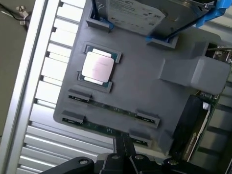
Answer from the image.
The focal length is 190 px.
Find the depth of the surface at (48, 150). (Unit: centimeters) 32.5 centimeters
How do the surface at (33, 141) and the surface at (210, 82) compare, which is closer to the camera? the surface at (210, 82)
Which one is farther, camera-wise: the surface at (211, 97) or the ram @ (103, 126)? the ram @ (103, 126)
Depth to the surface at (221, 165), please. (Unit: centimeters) 32.1 centimeters
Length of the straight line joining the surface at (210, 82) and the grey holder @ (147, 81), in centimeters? 14.1 centimeters
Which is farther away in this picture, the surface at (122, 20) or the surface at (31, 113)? the surface at (31, 113)
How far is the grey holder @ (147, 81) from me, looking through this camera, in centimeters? 30.7 centimeters
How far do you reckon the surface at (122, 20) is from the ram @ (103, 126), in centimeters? 16.2 centimeters
